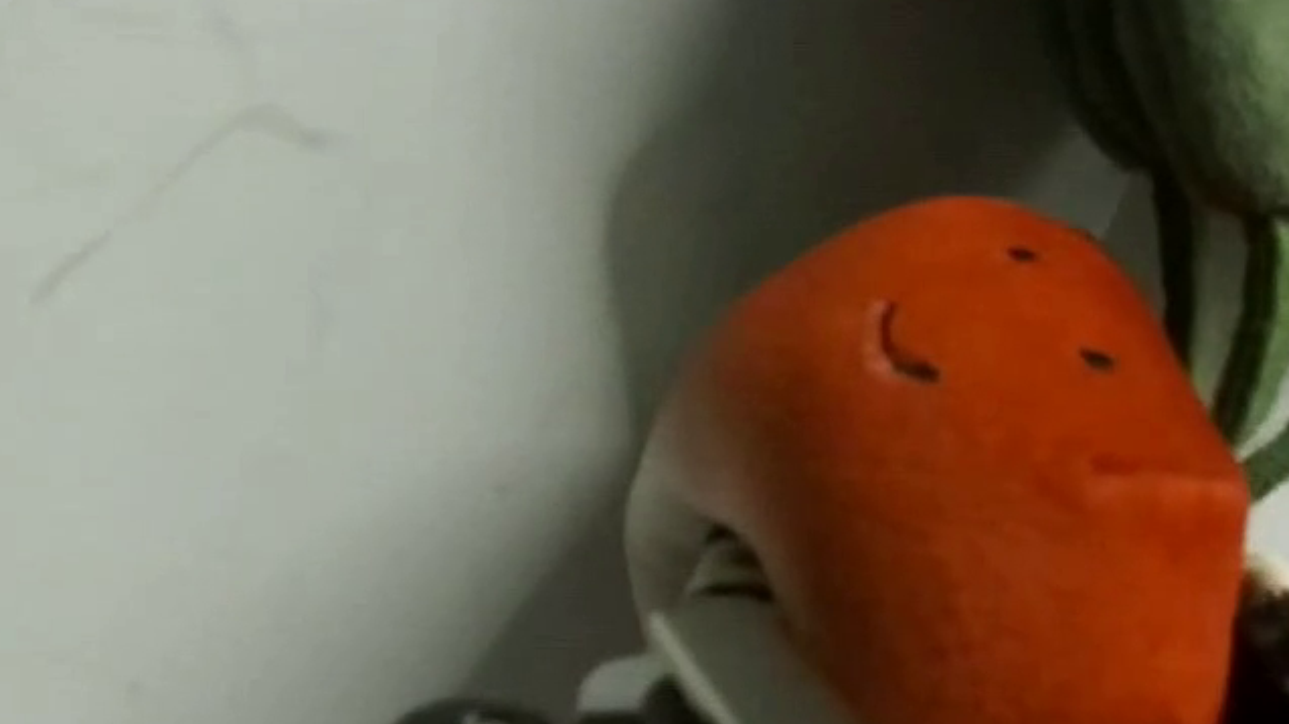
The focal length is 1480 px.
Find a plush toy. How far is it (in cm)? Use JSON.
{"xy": [970, 528], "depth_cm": 12.4}
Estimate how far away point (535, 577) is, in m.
0.207
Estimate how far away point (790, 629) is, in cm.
13.2
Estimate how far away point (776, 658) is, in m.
0.129
